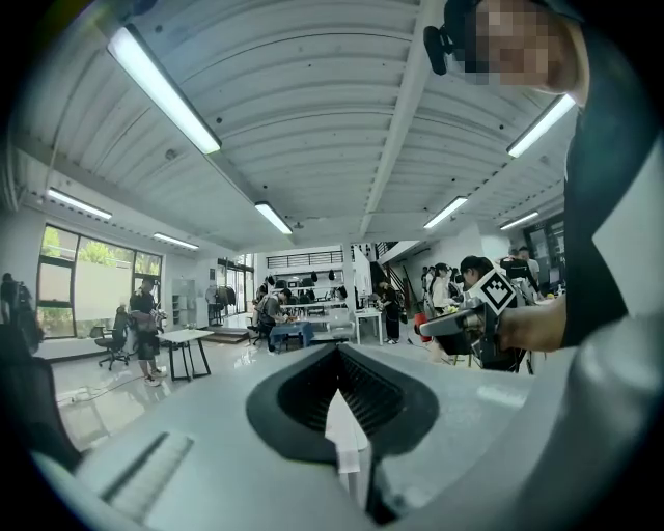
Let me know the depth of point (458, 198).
1.84 m.

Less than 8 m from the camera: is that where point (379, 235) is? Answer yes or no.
Yes

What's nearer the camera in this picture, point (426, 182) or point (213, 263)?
point (426, 182)

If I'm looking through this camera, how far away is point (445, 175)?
Point (445, 175) sits about 1.90 m away.

